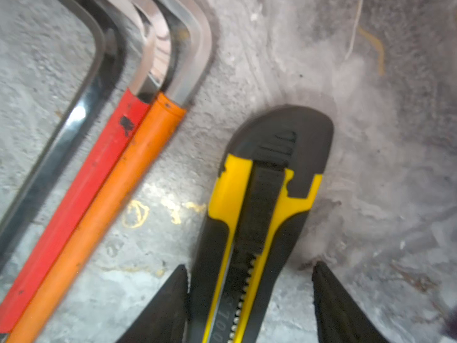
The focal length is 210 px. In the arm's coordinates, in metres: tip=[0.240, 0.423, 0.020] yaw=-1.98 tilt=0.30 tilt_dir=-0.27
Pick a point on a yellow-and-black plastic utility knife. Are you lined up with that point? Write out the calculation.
Yellow-and-black plastic utility knife: pixel (268, 196)
Going straight down, the gripper lands at: (244, 275)
Offset right in the image ~ 0.010 m
Offset up in the image ~ 0.038 m
Image right, in the arm's axes = (cos(yaw), sin(yaw)) = (cos(-1.98), sin(-1.98)) = (-0.398, -0.917)
Image up, in the arm's axes = (-sin(yaw), cos(yaw)) = (0.917, -0.398)
Move = offset right * image right + offset up * image up = 0.010 * (-0.398, -0.917) + 0.038 * (0.917, -0.398) = (0.031, -0.024) m
New position = tip + move = (0.240, 0.423) + (0.031, -0.024) = (0.271, 0.399) m
Length of the move = sqrt(0.031**2 + (-0.024)**2) = 0.039 m
Lined up (within 0.02 m)? 0.039 >= 0.02, so no
